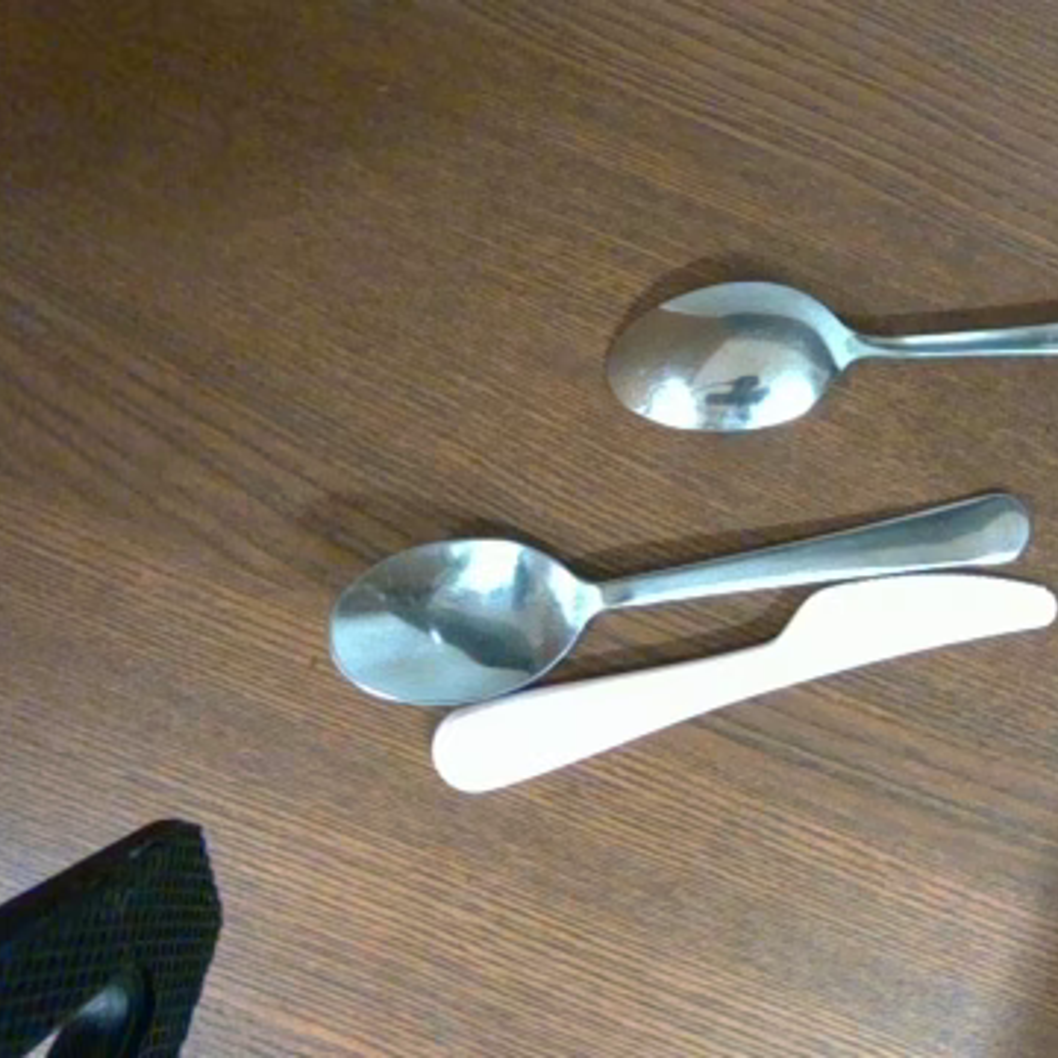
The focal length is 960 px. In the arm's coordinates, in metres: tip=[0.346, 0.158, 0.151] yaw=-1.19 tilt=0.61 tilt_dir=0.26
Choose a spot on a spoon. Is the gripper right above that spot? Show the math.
Spoon: pixel (724, 362)
Spot straight below the gripper: (619, 748)
Offset right in the image ≈ 0.027 m
Offset up in the image ≈ 0.105 m
Image right, in the arm's axes = (cos(yaw), sin(yaw)) = (cos(-1.19), sin(-1.19)) = (0.372, -0.928)
Image up, in the arm's axes = (-sin(yaw), cos(yaw)) = (0.928, 0.372)
Move = offset right × image right + offset up × image up = 0.027 × (0.372, -0.928) + 0.105 × (0.928, 0.372) = (0.107, 0.014) m
New position = tip + move = (0.346, 0.158) + (0.107, 0.014) = (0.453, 0.172) m
Distance to move = √(0.107² + 0.014²) = 0.108 m
Lined up (within 0.02 m)? 0.108 ≥ 0.02, so no
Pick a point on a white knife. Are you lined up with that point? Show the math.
White knife: pixel (530, 733)
Spot straight below the gripper: (619, 748)
Offset right in the image ≈ -0.023 m
Offset up in the image ≈ 0.004 m
Image right, in the arm's axes = (cos(yaw), sin(yaw)) = (cos(-1.19), sin(-1.19)) = (0.372, -0.928)
Image up, in the arm's axes = (-sin(yaw), cos(yaw)) = (0.928, 0.372)
Move = offset right × image right + offset up × image up = -0.023 × (0.372, -0.928) + 0.004 × (0.928, 0.372) = (-0.005, 0.023) m
New position = tip + move = (0.346, 0.158) + (-0.005, 0.023) = (0.341, 0.181) m
Distance to move = √((-0.005)² + 0.023²) = 0.024 m
Lined up (within 0.02 m)? 0.024 ≥ 0.02, so no
